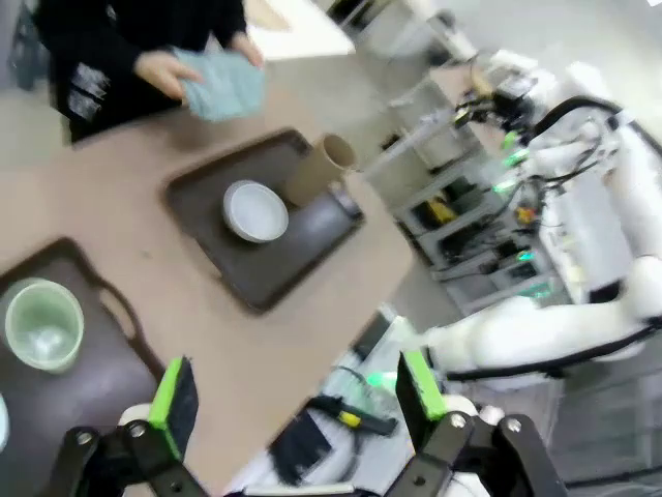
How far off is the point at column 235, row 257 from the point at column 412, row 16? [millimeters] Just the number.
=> 3613
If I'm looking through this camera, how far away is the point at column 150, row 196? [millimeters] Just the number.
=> 604
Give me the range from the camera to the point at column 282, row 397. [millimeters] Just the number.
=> 604
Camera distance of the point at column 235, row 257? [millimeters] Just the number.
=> 657
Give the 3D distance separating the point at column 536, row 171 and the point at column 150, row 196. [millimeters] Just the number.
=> 2040
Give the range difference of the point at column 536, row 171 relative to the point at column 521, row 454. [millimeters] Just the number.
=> 1812
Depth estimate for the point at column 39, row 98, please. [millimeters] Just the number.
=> 1324
